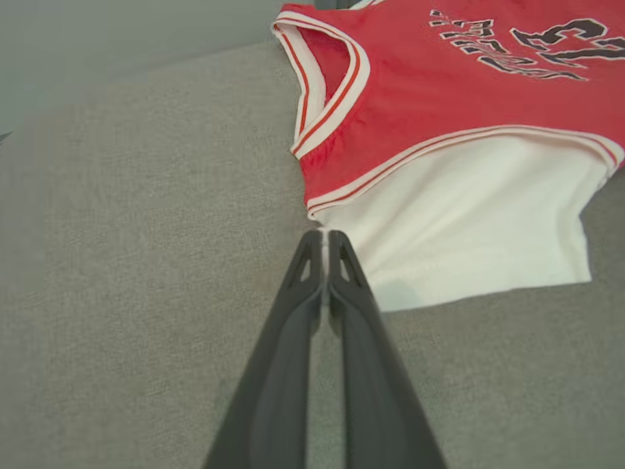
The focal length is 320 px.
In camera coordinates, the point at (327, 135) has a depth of 25.6 centimeters.
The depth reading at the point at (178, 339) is 22.9 centimeters.
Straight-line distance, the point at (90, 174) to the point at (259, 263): 17.6 centimeters.
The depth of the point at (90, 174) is 27.6 centimeters.
